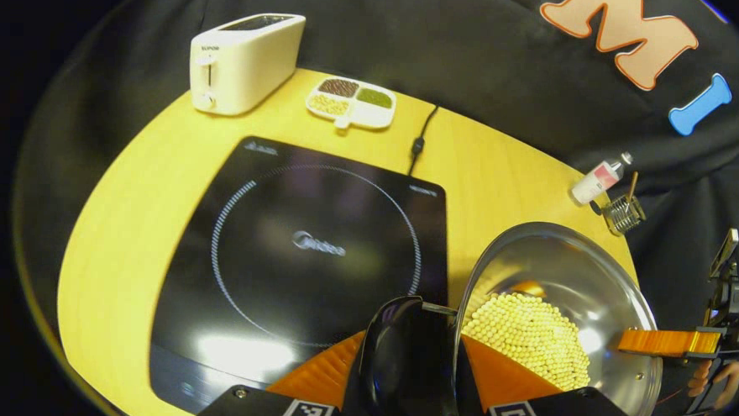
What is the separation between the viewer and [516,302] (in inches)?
7.67

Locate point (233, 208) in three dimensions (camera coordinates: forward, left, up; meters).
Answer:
(0.236, 0.132, 0.002)

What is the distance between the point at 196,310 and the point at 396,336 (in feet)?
0.57

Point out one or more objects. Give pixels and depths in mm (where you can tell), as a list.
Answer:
- flat black induction cooktop [304,260]: 226 mm
- small white bottle [596,179]: 421 mm
- round stainless-steel pot [559,310]: 194 mm
- yellow wooden table [128,226]

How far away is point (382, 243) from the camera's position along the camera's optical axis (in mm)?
253

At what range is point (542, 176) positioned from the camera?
1.658 feet

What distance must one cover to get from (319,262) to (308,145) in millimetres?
215

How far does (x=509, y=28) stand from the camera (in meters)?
0.33

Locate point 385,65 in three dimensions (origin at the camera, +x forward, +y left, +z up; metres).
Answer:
(0.471, -0.019, 0.324)

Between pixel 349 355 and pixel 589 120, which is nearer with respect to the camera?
pixel 349 355

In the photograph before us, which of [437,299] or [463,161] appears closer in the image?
[437,299]

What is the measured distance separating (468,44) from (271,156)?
407 mm

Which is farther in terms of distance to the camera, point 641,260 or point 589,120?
point 641,260

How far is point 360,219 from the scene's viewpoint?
261 mm

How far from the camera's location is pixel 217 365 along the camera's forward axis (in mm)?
156

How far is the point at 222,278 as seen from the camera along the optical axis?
0.20m

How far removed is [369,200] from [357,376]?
203 mm

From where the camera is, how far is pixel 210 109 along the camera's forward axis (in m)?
0.35
